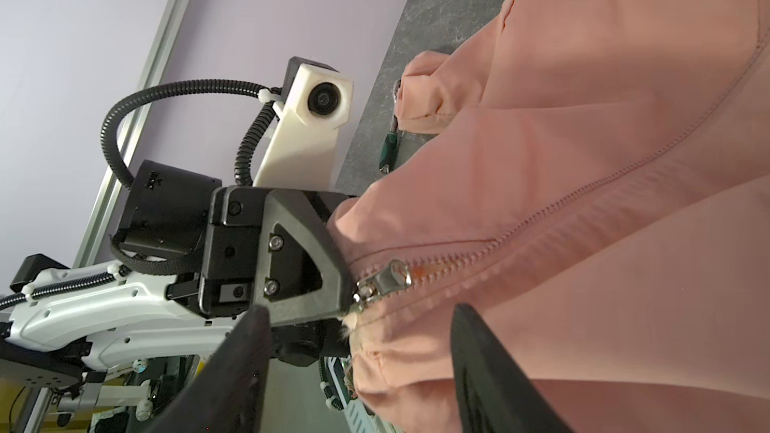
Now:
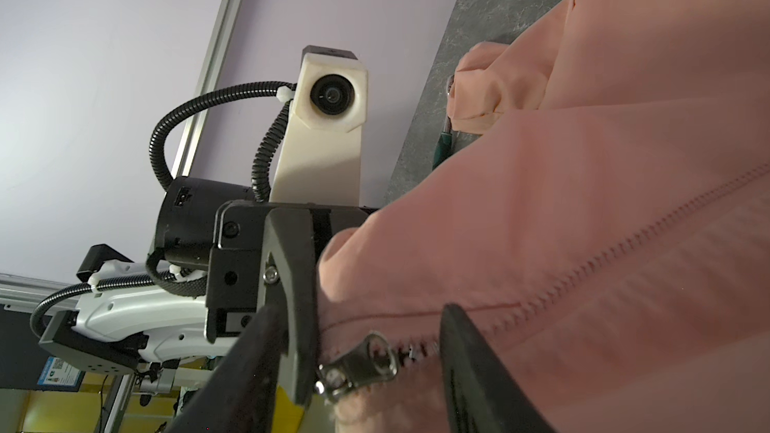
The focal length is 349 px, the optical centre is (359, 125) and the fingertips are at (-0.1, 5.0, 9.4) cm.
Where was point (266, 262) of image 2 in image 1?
[270, 233]
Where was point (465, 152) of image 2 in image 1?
[433, 140]
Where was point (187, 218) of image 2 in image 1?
[157, 202]
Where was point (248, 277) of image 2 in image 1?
[245, 251]
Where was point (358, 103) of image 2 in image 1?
[343, 106]
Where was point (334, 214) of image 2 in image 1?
[321, 195]
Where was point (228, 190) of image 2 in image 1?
[194, 179]
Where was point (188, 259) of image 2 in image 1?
[149, 243]
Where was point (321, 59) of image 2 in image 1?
[319, 70]
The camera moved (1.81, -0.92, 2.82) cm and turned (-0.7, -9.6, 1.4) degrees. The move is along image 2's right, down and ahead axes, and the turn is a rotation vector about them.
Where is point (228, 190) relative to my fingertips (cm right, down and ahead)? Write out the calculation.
In image 1: (194, 179)
Lens distortion: small
Corrected for the turn = (194, 179) rotated by (0.7, 9.6, -1.4) degrees = (262, 175)
Parallax in x = 262 − 228 = 34 px
Pixels from centre = 262 − 359 = -97 px
Depth = (focal length × move right − pixels from centre × move ahead) / parallax = (349 × 1.81 − (-97) × 2.82) / 34 = (631.69 − (-273.54)) / 34 = 905.23 / 34 = 26.6 cm
Right of the camera ≈ -10.0 cm
Down from the camera ≈ 4.6 cm
Offset = (right, down, depth) − fingertips = (-10.0, 4.6, 26.6) − (-0.1, 5.0, 9.4) = (-9.9, -0.4, 17.2) cm
Between the fingers? no
